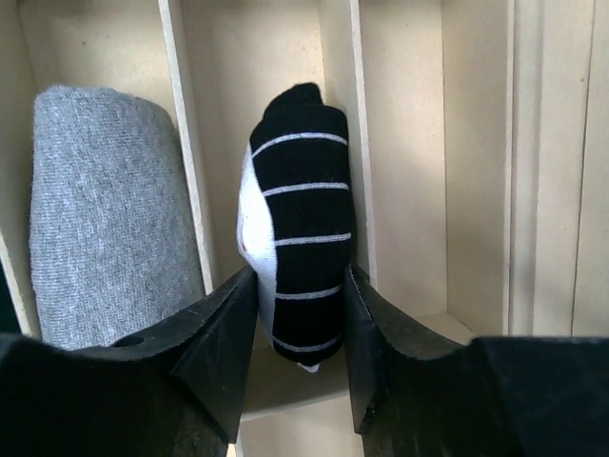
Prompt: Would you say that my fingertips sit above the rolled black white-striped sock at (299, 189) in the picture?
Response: No

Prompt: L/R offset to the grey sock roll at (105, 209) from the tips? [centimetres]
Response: 5.5 cm to the left

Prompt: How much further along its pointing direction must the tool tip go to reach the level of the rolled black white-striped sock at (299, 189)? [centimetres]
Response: Around 0.8 cm

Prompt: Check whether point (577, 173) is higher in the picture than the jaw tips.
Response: Yes

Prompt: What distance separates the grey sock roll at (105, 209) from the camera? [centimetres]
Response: Around 10.9 cm

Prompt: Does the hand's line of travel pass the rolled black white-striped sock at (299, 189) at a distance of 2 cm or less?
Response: No

